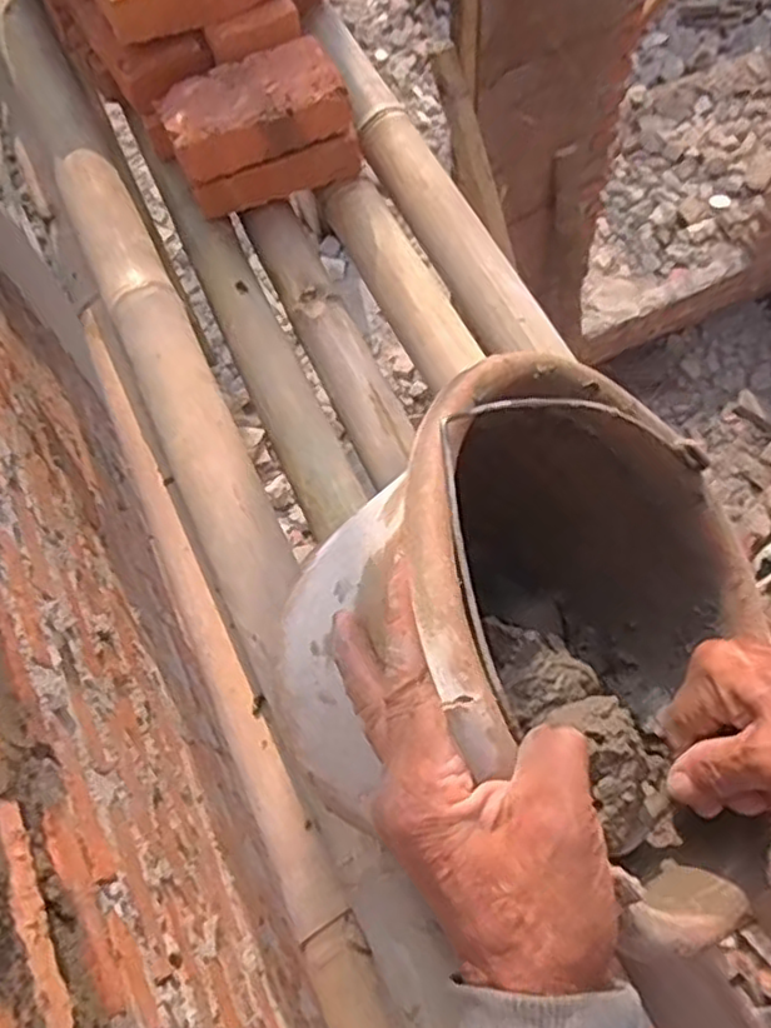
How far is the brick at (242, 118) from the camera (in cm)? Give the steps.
Endpoints: (170, 140), (341, 77)
True size ~ 16.0 cm
Size in the image = sqrt((341 - 170)**2 + (140 - 77)**2) = 182 px
Focal length ~ 800 px
Depth = focal length * true size / size in the image = 800 * 16.0 / 182 = 70.3 cm
